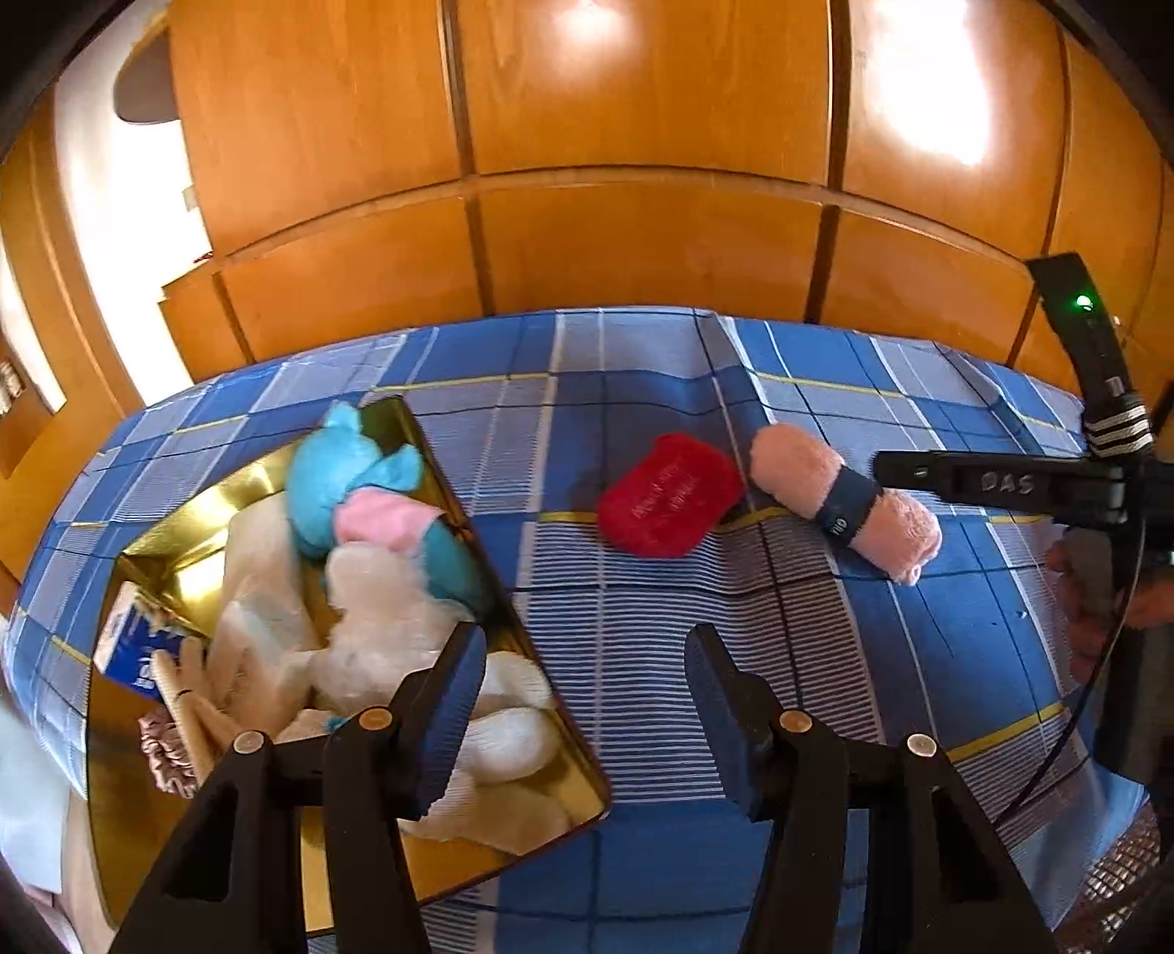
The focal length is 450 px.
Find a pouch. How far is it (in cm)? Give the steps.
Position in the image: (668, 494)
Edge pixels: (634, 466), (706, 535)
Size in the image = sqrt((706 - 634)^2 + (535 - 466)^2) = 100 px
True size: about 5.4 cm
Depth = focal length * true size / size in the image = 450 * 5.4 / 100 = 24.3 cm
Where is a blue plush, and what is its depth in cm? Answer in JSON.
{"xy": [331, 476], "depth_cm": 21.3}
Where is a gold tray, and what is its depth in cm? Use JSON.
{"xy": [213, 505], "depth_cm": 24.3}
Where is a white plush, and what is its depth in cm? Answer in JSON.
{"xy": [382, 588], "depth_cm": 16.7}
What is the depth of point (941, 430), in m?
0.314
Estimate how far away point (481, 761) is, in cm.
13.8
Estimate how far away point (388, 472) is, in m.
0.225
